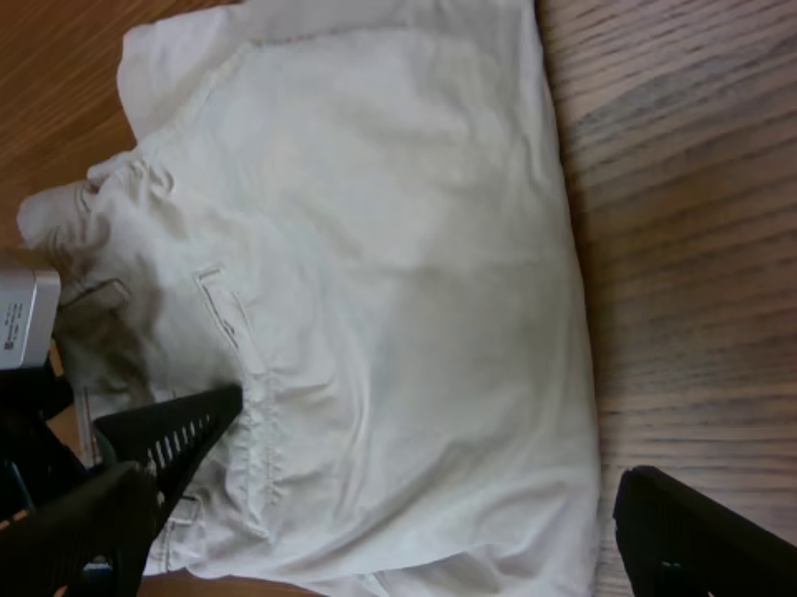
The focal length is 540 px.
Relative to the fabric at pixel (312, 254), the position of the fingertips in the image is lower.
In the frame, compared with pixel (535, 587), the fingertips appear higher.
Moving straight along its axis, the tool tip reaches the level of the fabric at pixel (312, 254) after 151 mm.
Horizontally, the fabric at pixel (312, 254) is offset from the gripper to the left.
